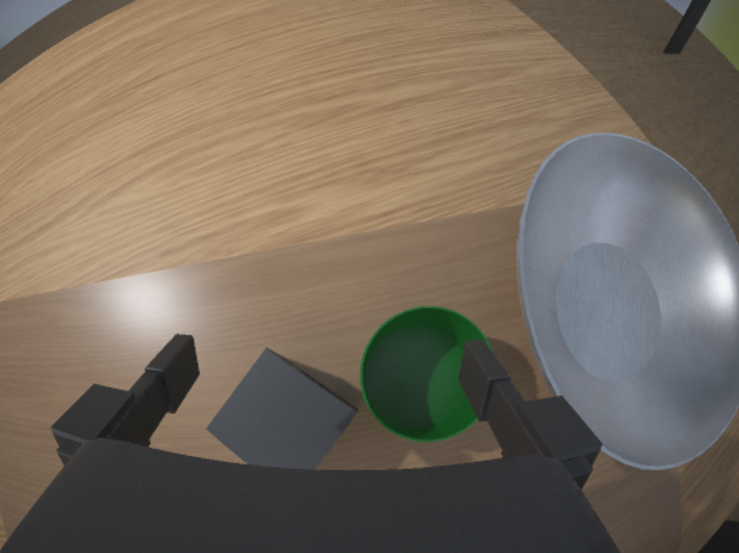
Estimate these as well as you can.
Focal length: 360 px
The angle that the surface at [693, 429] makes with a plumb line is 31°.
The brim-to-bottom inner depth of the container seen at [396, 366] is 4.6 cm.
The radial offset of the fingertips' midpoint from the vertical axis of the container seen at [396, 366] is 5.2 cm.
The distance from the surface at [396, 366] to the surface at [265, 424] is 9.8 cm.
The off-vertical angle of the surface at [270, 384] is 90°.
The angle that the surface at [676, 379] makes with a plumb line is 49°.
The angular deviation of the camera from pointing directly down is 19°.
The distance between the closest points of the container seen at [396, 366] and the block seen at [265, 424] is 0.6 cm.
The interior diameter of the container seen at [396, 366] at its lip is 7.7 cm.
